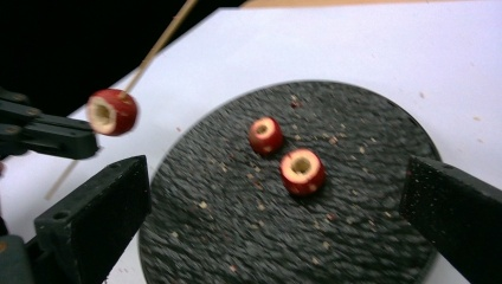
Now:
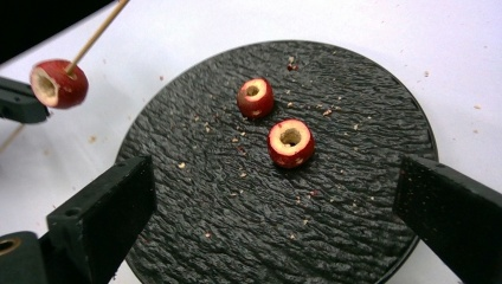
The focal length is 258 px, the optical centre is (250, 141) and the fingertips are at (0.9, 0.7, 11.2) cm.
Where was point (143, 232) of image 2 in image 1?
[170, 271]
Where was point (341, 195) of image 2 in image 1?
[357, 215]
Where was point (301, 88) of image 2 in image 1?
[306, 121]
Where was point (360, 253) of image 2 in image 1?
[384, 269]
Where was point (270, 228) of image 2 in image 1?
[293, 256]
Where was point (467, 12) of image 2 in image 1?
[448, 38]
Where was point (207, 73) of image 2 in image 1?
[220, 120]
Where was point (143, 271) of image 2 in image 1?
out of view
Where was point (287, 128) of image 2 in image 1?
[296, 158]
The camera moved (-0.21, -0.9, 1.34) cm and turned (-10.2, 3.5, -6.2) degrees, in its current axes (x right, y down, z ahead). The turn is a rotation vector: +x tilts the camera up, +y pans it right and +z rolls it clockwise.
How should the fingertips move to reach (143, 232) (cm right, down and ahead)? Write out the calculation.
Match in image 1: (170, 271)
Lens distortion: small
With the camera's turn undone = (170, 271) rotated by (10.2, -3.5, 6.2) degrees = (148, 210)
Shift in y = 210 - 232 = -22 px
Pixels from centre = 210 - 141 = 69 px
Depth = (focal length * move down - pixels from centre * move ahead) / shift = (258 * (-0.9) - 69 * 1.34) / (-22) = (-232.2 - 92.46) / (-22) = -324.66 / (-22) = 14.8 cm
Right of the camera = (x - centre x) * depth / focal length = (143 - 250) * 14.8 / 258 = -6.1 cm
Down from the camera = (y - centre y) * depth / focal length = (232 - 141) * 14.8 / 258 = 5.2 cm
From the fingertips = (right, down, depth) - fingertips = (-6.1, 5.2, 14.8) - (0.9, 0.7, 11.2) = (-7.0, 4.5, 3.6) cm
Would closing now pinch that exact spot? no
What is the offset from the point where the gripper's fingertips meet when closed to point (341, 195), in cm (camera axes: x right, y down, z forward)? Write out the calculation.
Match in image 1: (357, 215)
Lens distortion: small
With the camera's turn undone = (357, 215) rotated by (10.2, -3.5, 6.2) degrees = (330, 176)
Shift in y = 176 - 195 = -19 px
Pixels from centre = 176 - 141 = 35 px
Depth = (focal length * move down - pixels from centre * move ahead) / shift = (258 * (-0.9) - 35 * 1.34) / (-19) = (-232.2 - 46.9) / (-19) = -279.1 / (-19) = 14.7 cm
Right of the camera = (x - centre x) * depth / focal length = (341 - 250) * 14.7 / 258 = 5.2 cm
Down from the camera = (y - centre y) * depth / focal length = (195 - 141) * 14.7 / 258 = 3.1 cm
From the fingertips = (right, down, depth) - fingertips = (5.2, 3.1, 14.7) - (0.9, 0.7, 11.2) = (4.3, 2.4, 3.5) cm
Would closing now pinch that exact spot? no
